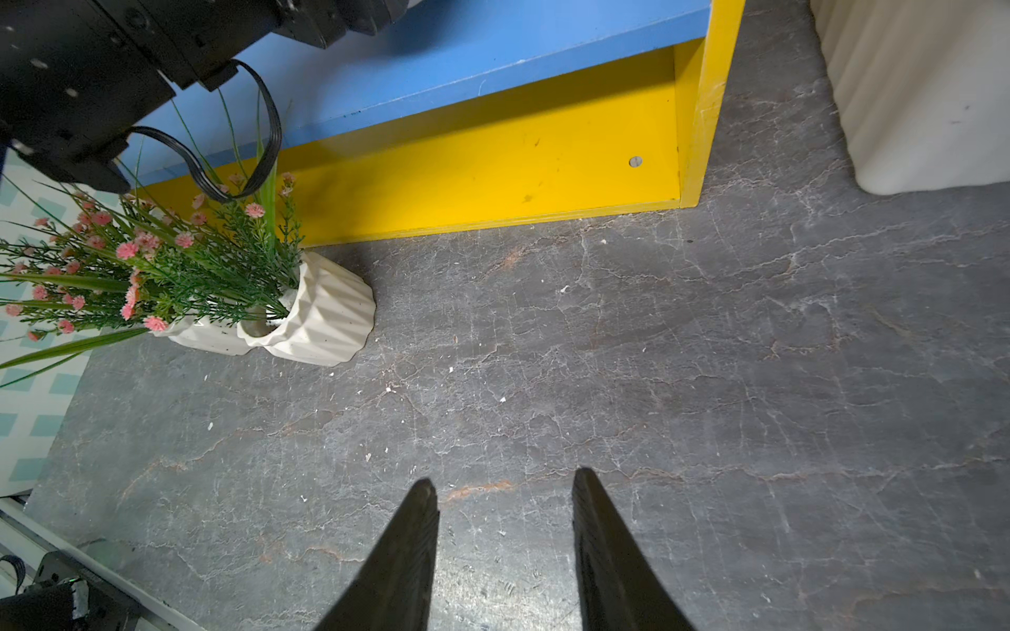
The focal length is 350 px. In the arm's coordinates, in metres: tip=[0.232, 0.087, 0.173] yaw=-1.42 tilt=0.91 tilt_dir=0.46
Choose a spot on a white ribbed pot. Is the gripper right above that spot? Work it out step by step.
White ribbed pot: pixel (321, 334)
Going straight down, the gripper lands at: (587, 478)
Gap right in the picture ≈ -0.205 m
Gap up in the picture ≈ 0.102 m
Picture right, in the arm's axes = (cos(yaw), sin(yaw)) = (cos(-1.42), sin(-1.42)) = (0.150, -0.989)
Picture up, in the arm's axes = (-sin(yaw), cos(yaw)) = (0.989, 0.150)
Move = gap right × picture right + gap up × picture up = -0.205 × (0.150, -0.989) + 0.102 × (0.989, 0.150) = (0.070, 0.218) m
Goal = tip + move = (0.232, 0.087) + (0.070, 0.218) = (0.302, 0.305) m
Length of the move = √(0.070² + 0.218²) = 0.229 m
Lined up (within 0.02 m)? 0.229 ≥ 0.02, so no
